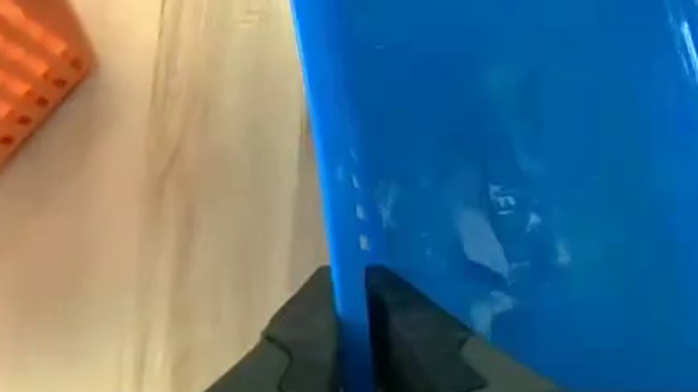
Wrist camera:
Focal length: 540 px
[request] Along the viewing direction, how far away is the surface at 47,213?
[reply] 0.153 m.
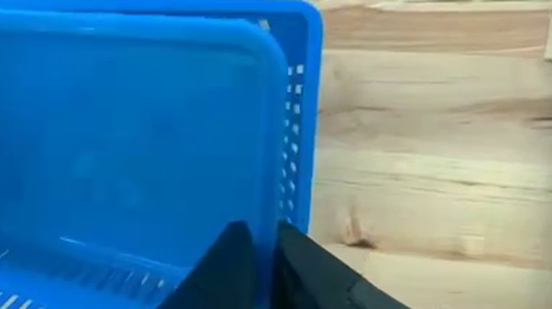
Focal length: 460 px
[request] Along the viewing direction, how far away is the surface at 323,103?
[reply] 0.210 m.
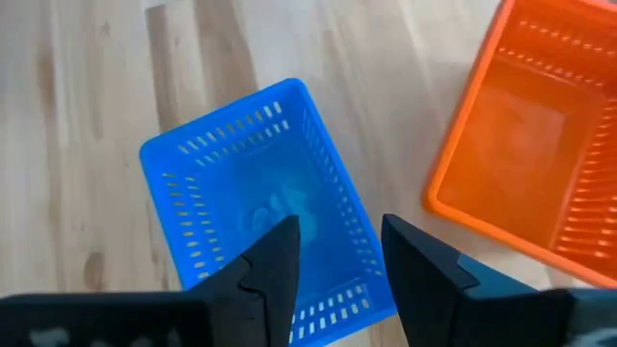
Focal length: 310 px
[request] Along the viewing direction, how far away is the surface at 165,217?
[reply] 0.182 m.
